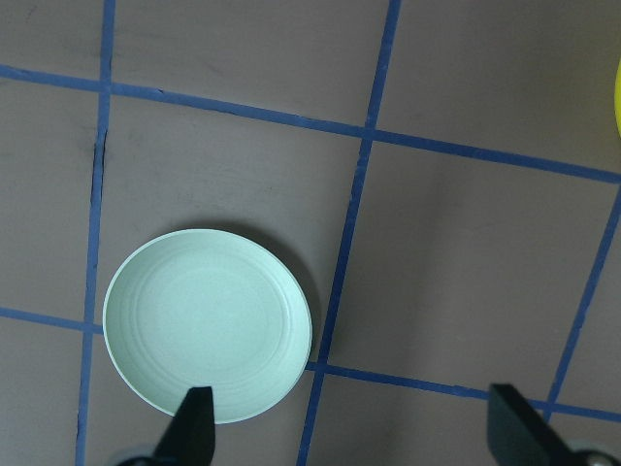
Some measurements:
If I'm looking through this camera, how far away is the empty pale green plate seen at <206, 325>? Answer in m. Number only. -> 0.450
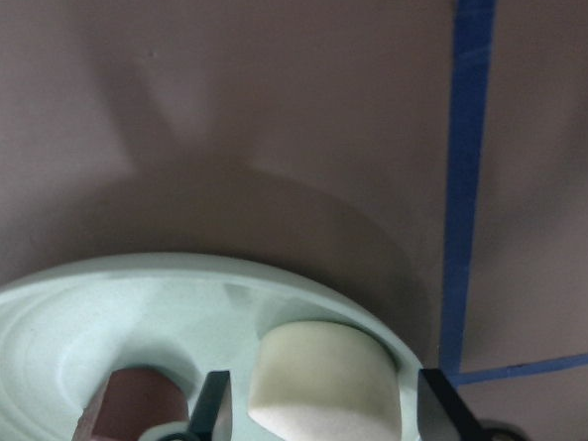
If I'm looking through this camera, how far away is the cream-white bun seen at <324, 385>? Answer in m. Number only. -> 0.149
